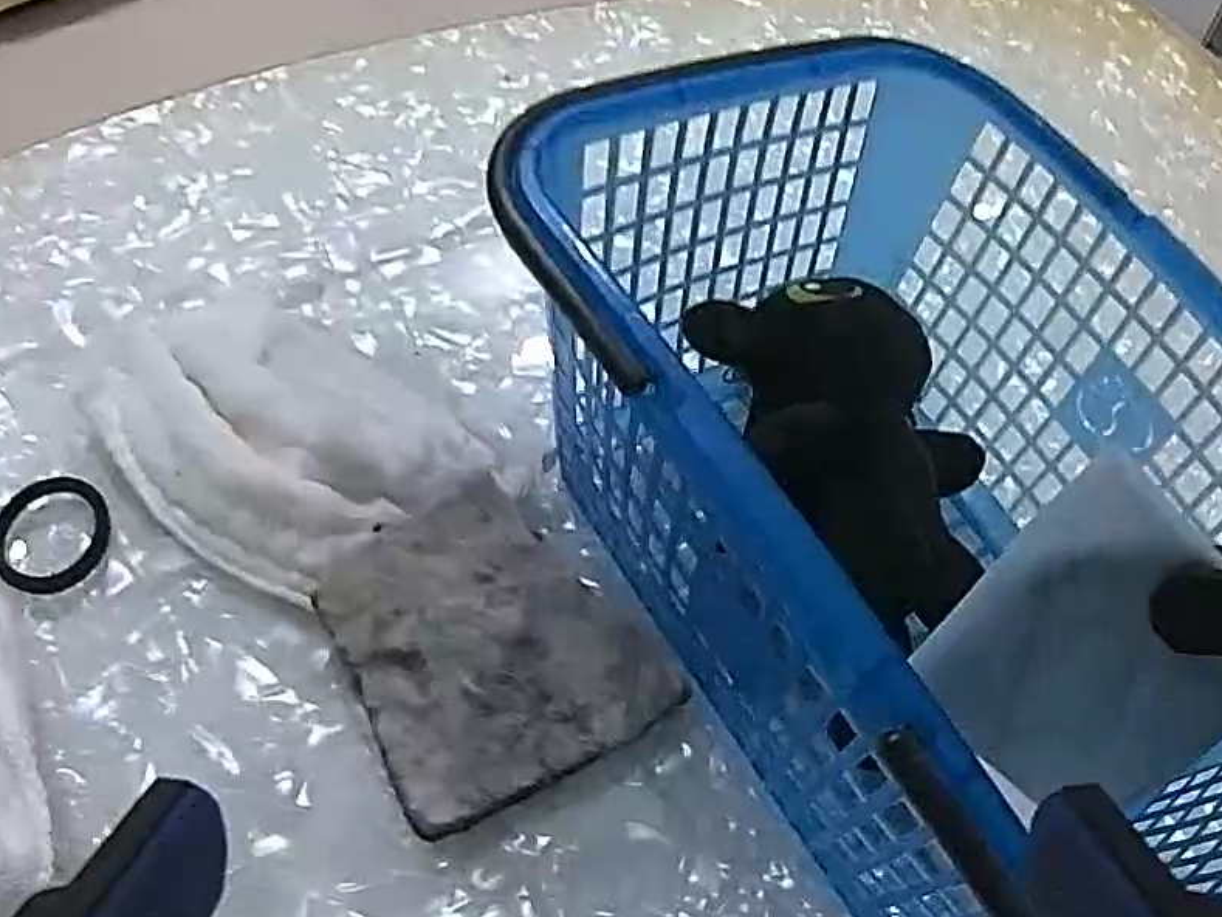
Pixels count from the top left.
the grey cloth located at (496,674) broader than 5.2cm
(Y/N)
Y

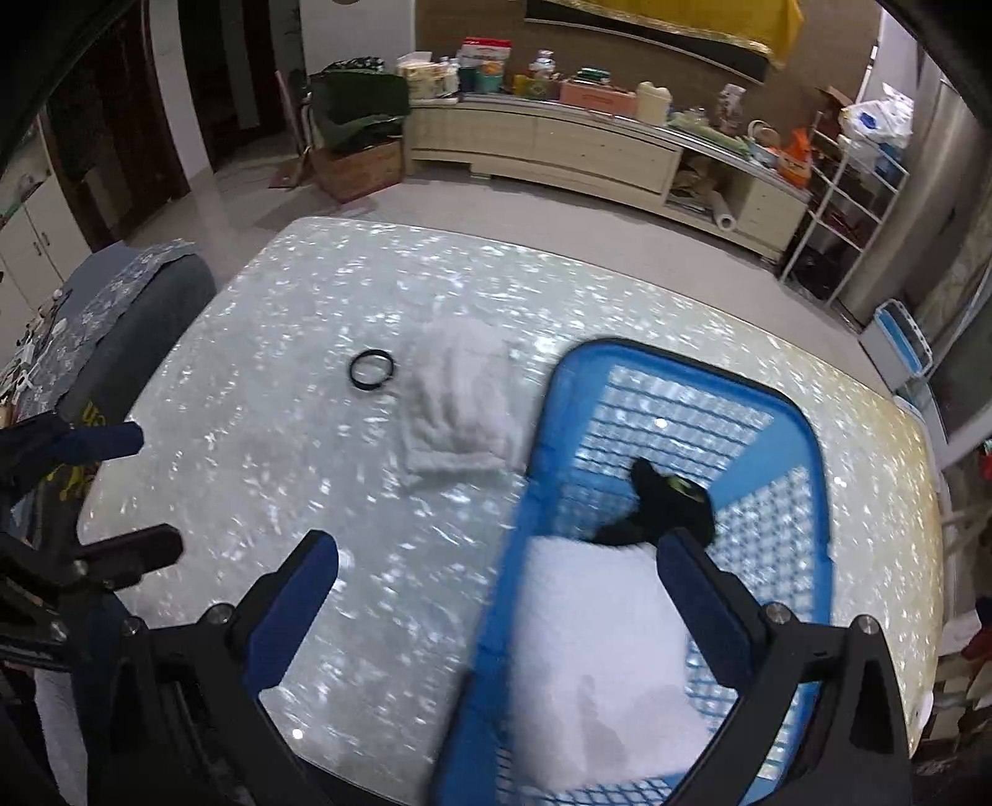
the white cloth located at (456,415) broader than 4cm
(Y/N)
Y

